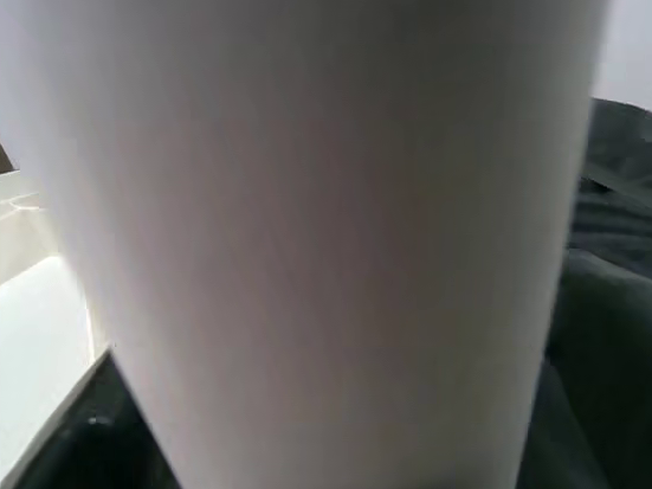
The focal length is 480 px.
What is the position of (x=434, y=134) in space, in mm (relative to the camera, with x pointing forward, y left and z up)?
(42, -10, 10)

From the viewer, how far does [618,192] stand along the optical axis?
0.958 feet

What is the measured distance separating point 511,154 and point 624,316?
3.6cm

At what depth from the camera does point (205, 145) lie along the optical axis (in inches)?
1.77

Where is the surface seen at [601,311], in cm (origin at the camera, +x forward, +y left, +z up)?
(6.7, -4.0, -1.0)

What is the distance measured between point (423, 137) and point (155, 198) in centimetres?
2.7

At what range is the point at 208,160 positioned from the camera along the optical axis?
4.5cm

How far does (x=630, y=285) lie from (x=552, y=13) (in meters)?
0.045

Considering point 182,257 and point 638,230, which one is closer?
point 182,257

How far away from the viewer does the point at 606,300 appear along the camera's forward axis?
0.219 feet

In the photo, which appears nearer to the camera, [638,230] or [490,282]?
[490,282]

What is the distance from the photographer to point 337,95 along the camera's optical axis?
4.1 cm

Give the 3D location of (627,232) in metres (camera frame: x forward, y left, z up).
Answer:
(0.253, -0.165, 0.007)

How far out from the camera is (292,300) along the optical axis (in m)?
0.050

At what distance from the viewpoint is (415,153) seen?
0.043 m

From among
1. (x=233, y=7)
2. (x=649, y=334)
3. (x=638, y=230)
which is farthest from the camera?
(x=638, y=230)

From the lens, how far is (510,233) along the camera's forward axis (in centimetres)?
4.8

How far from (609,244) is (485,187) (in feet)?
0.794

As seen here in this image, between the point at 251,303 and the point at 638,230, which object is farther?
the point at 638,230

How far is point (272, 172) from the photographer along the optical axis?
0.147 ft

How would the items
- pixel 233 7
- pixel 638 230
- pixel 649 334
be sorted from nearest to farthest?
pixel 233 7 < pixel 649 334 < pixel 638 230
